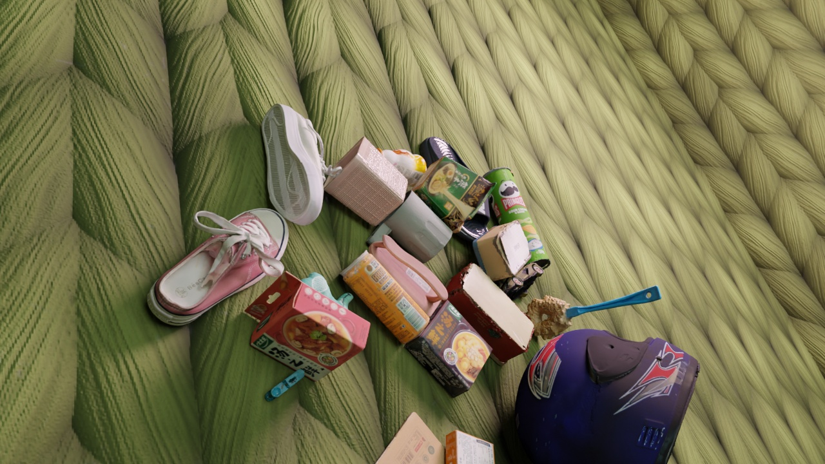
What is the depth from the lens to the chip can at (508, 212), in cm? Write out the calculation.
Opposite edges: (499, 167), (542, 268)
Real span across the line of sight ≈ 23.5 cm
Span in the image = sqrt((542 - 499)^2 + (268 - 167)^2) = 110 px
Focal length ≈ 590 px
Distance from the camera = focal length * real span / span in the image = 590 * 23.5 / 110 = 126.0 cm
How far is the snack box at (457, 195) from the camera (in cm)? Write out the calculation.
Opposite edges: (425, 171), (477, 210)
Real span across the line of sight ≈ 11.7 cm
Span in the image = sqrt((477 - 425)^2 + (210 - 171)^2) = 65 px
Distance from the camera = focal length * real span / span in the image = 590 * 11.7 / 65 = 106.2 cm
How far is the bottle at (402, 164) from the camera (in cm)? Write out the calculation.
Opposite edges: (383, 150), (413, 186)
Real span across the line of sight ≈ 8.9 cm
Span in the image = sqrt((413 - 383)^2 + (186 - 150)^2) = 47 px
Distance from the camera = focal length * real span / span in the image = 590 * 8.9 / 47 = 111.7 cm
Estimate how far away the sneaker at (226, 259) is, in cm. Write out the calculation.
Opposite edges: (146, 299), (287, 224)
Real span across the line of sight ≈ 20.0 cm
Span in the image = sqrt((287 - 146)^2 + (299 - 224)^2) = 160 px
Distance from the camera = focal length * real span / span in the image = 590 * 20.0 / 160 = 73.8 cm
